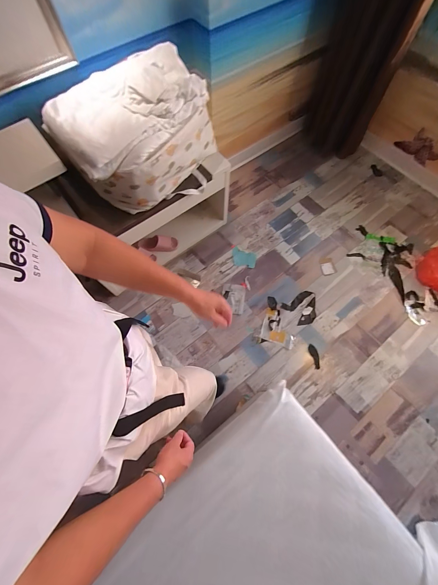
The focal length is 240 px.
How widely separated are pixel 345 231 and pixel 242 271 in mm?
774

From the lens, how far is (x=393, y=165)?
1.829 m

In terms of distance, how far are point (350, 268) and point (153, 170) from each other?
1.299m

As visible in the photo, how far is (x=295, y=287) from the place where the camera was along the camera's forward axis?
1516 millimetres

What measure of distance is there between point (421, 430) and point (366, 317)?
60.9cm

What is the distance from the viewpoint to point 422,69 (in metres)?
1.419

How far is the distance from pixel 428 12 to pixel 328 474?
2.127m

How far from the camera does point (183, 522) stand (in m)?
0.703

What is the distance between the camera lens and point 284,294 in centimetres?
150.1

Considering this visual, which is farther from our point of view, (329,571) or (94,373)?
(329,571)

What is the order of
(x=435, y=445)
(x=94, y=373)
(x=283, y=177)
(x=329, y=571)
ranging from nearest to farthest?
(x=94, y=373)
(x=329, y=571)
(x=435, y=445)
(x=283, y=177)

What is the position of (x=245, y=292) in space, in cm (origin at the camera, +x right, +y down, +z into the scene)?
(16.4, 0.1, 151.0)

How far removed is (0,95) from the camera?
0.949 m

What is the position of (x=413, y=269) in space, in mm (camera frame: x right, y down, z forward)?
(1242, -146, 1545)

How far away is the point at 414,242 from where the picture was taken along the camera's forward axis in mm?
1610

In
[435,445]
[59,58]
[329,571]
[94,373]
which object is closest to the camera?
[94,373]

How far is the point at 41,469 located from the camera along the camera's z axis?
0.207 m

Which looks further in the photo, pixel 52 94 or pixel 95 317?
pixel 52 94

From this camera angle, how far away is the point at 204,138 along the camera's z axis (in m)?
1.101

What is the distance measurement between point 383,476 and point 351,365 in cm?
50.9

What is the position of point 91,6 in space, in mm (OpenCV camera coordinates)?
(-475, -1066, 901)

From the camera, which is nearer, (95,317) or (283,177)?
(95,317)

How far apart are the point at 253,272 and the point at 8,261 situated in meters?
1.414
